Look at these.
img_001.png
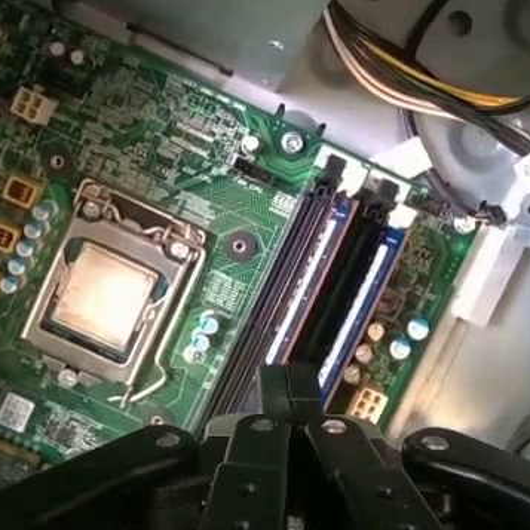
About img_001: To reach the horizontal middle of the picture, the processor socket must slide right.
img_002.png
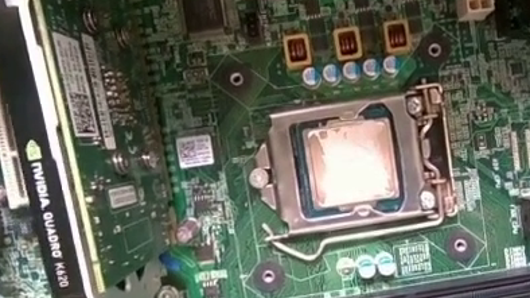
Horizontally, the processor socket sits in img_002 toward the right.
